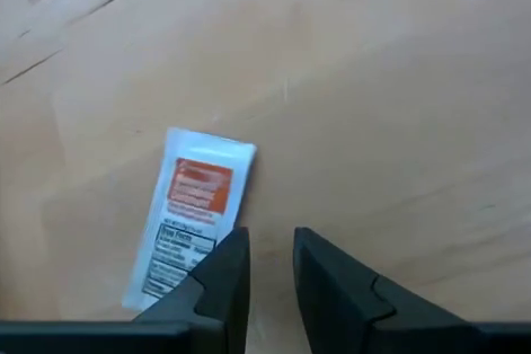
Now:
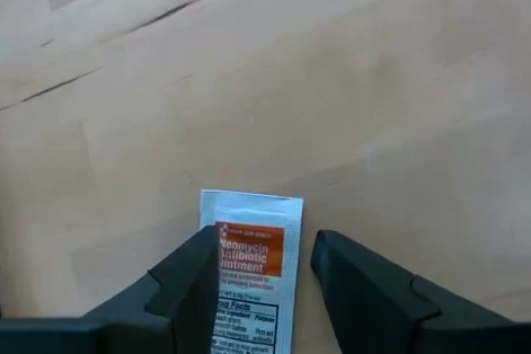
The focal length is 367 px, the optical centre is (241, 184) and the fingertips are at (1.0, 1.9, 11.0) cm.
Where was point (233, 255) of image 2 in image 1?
[187, 190]
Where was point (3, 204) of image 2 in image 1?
out of view
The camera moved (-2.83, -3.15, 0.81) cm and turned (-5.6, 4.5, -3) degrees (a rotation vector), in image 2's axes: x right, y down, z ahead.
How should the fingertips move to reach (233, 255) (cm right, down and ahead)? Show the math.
Same point in image 1: (187, 190)
Lens distortion: small
With the camera's turn undone = (187, 190) rotated by (5.6, -4.5, 3) degrees = (158, 150)
Shift in y = 150 - 255 = -105 px
Pixels from centre = 150 - 184 = -34 px
Depth = (focal length * move down - pixels from centre * move ahead) / shift = (367 * (-3.15) - (-34) * 0.81) / (-105) = (-1156.05 - (-27.54)) / (-105) = -1128.51 / (-105) = 10.7 cm
Right of the camera = (x - centre x) * depth / focal length = (233 - 241) * 10.7 / 367 = -0.2 cm
Down from the camera = (y - centre y) * depth / focal length = (255 - 184) * 10.7 / 367 = 2.1 cm
From the fingertips = (right, down, depth) - fingertips = (-0.2, 2.1, 10.7) - (1.0, 1.9, 11.0) = (-1.2, 0.2, -0.3) cm
Between the fingers? yes
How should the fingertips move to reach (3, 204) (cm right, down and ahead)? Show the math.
Same point in image 1: out of view, so can't triangulate
Depth ~ 12.7 cm
Right of the camera = (x - centre x) * depth / focal length = (3 - 241) * 12.7 / 367 = -8.2 cm
Down from the camera = (y - centre y) * depth / focal length = (204 - 184) * 12.7 / 367 = 0.7 cm
From the fingertips = (right, down, depth) - fingertips = (-8.2, 0.7, 12.7) - (1.0, 1.9, 11.0) = (-9.2, -1.2, 1.7) cm
Between the fingers? no
